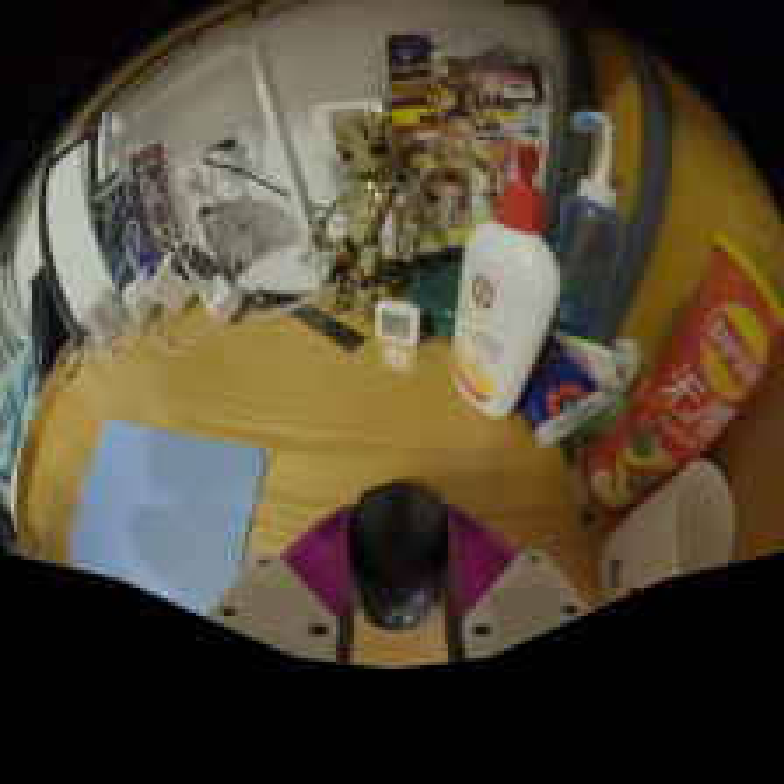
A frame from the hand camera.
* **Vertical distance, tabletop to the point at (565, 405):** 0.025 metres
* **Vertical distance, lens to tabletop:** 0.208 metres
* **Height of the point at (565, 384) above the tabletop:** 0.028 metres
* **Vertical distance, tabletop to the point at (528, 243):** 0.146 metres
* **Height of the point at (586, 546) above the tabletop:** 0.000 metres
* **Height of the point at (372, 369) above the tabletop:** 0.000 metres
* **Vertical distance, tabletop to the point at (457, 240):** 0.049 metres
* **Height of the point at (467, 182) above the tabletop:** 0.133 metres
